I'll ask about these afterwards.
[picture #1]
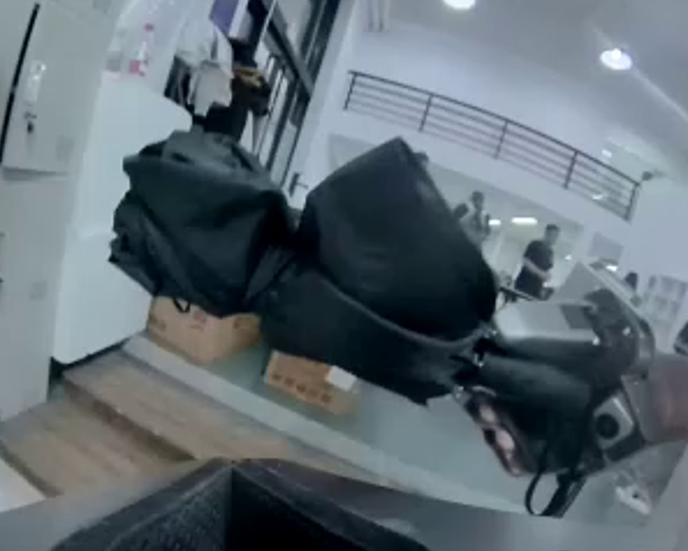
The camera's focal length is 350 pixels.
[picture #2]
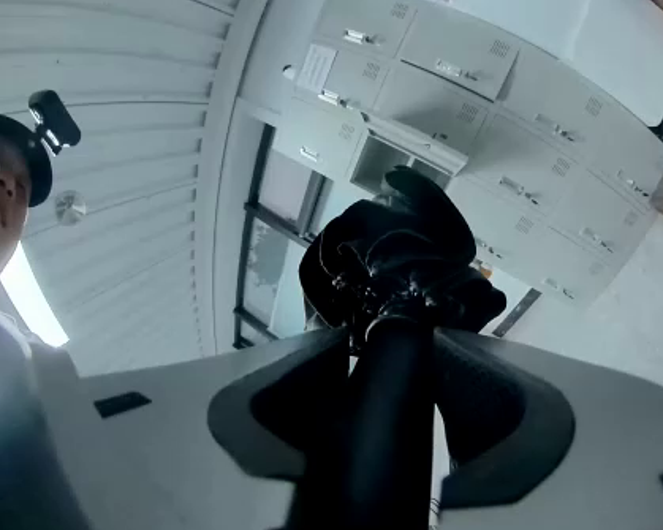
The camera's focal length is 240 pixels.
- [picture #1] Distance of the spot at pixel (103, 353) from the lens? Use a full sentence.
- The spot at pixel (103, 353) lies at roughly 1.28 metres from the camera.
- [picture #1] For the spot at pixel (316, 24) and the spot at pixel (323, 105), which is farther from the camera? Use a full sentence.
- Of the spot at pixel (316, 24) and the spot at pixel (323, 105), the one sitting further away is the spot at pixel (323, 105).
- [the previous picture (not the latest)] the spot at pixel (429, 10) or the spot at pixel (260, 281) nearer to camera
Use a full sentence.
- Between the spot at pixel (260, 281) and the spot at pixel (429, 10), the nearer to the camera turns out to be the spot at pixel (260, 281).
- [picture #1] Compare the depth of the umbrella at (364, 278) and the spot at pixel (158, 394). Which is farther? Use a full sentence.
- Between the umbrella at (364, 278) and the spot at pixel (158, 394), the more distant from the lens is the spot at pixel (158, 394).
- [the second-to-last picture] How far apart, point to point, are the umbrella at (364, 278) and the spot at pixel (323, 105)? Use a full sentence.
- Taking depth into account, the umbrella at (364, 278) and the spot at pixel (323, 105) are 6.17 metres apart.
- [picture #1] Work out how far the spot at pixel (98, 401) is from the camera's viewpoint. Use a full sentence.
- The z-distance from the camera to the spot at pixel (98, 401) is 1.03 metres.
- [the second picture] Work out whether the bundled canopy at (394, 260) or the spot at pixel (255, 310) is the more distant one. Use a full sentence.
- Of the bundled canopy at (394, 260) and the spot at pixel (255, 310), the one farther from the camera is the spot at pixel (255, 310).
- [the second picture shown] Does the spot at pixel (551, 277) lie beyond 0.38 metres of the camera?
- Yes.
